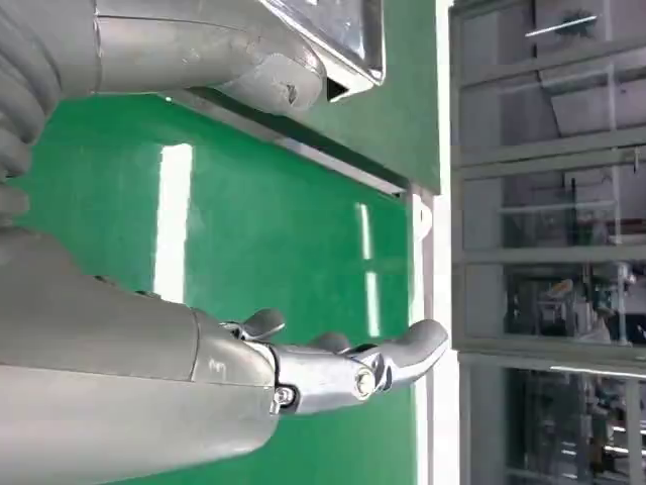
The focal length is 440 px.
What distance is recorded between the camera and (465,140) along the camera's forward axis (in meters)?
2.74

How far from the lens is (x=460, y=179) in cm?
271.3

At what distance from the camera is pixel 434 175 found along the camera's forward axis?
2.454 feet

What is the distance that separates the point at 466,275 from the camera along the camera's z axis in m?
2.66

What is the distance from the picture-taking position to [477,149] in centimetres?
269.9
